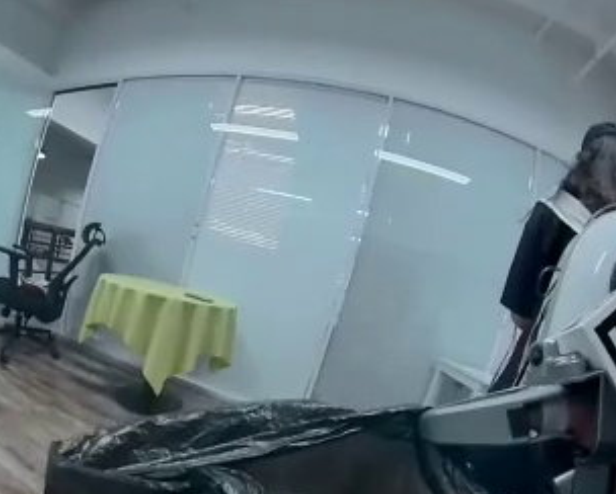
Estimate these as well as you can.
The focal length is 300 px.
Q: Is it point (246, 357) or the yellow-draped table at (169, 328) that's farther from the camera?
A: Between point (246, 357) and the yellow-draped table at (169, 328), the object deeper in the scene is point (246, 357).
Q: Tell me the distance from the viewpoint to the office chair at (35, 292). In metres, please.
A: The camera's distance to the office chair at (35, 292) comes out to 1.61 m.
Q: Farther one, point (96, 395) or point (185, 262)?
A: Comparing point (96, 395) with point (185, 262), the object at greater depth is point (185, 262).
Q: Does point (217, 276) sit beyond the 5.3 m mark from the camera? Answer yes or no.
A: No
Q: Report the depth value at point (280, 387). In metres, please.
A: Point (280, 387) lies at roughly 1.99 m from the camera.
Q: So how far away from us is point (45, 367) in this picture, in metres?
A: Point (45, 367) has a depth from the camera of 1.46 m.
